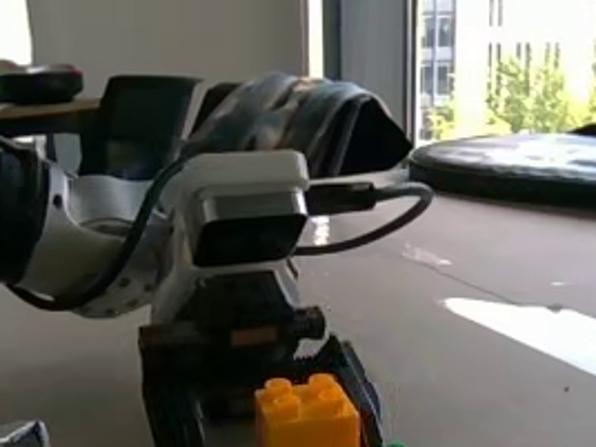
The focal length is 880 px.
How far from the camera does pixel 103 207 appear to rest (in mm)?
405

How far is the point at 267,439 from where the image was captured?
289mm

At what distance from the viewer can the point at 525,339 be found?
458 millimetres

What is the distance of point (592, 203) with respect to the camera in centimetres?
76.7

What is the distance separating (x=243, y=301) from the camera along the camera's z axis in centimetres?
34.4

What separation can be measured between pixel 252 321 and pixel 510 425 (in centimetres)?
11.8

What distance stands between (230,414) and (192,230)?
0.086 metres

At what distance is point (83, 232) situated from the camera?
0.394 m

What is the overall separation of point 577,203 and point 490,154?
115 millimetres

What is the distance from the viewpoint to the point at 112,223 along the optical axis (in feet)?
1.318

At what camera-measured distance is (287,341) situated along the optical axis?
350mm

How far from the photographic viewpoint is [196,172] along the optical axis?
0.323 m

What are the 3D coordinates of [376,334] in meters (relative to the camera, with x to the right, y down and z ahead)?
(0.042, 0.060, 0.471)

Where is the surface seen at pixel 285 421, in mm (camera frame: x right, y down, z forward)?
(-4, 66, 288)

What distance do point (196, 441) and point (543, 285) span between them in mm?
306

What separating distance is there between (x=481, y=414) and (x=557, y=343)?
98mm

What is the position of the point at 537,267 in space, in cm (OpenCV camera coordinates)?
(15.9, 3.0, 59.0)
